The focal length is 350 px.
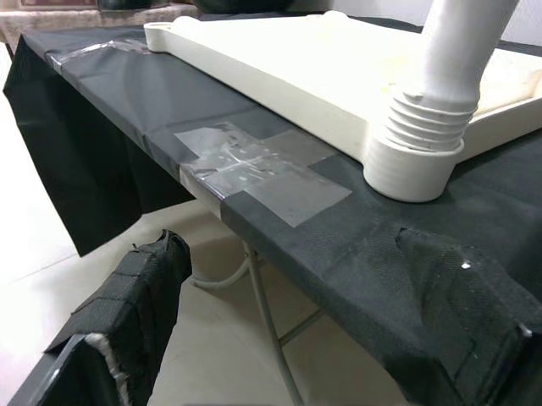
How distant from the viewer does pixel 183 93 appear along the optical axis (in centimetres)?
38.9

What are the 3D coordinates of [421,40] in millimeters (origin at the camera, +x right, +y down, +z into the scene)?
(79, -88, 183)

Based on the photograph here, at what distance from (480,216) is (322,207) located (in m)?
0.10

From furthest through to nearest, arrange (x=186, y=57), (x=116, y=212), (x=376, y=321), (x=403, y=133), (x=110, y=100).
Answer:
(x=116, y=212) → (x=186, y=57) → (x=110, y=100) → (x=403, y=133) → (x=376, y=321)

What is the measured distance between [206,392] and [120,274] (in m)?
0.81

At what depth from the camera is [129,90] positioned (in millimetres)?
390

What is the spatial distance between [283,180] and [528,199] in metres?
0.17

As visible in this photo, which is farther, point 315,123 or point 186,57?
point 186,57

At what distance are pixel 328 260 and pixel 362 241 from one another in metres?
0.03

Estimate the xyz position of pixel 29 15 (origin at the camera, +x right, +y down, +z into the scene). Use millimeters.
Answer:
(-616, -471, 851)

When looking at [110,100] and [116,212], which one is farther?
[116,212]

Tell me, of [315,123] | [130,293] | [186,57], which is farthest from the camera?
[186,57]

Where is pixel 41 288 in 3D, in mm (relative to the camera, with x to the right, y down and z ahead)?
(-657, 241, 956)

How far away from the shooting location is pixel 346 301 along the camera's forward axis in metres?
0.16

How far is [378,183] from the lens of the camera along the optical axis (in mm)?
229

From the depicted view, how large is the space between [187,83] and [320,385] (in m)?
0.71

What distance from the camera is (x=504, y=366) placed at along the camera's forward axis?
6.2 centimetres

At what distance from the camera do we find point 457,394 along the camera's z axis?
74 millimetres

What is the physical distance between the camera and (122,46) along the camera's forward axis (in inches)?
21.75

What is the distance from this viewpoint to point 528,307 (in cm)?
6.3

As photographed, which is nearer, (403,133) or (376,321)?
(376,321)

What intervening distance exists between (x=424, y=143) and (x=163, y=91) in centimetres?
30.2

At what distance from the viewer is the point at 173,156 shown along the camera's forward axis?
0.27 meters
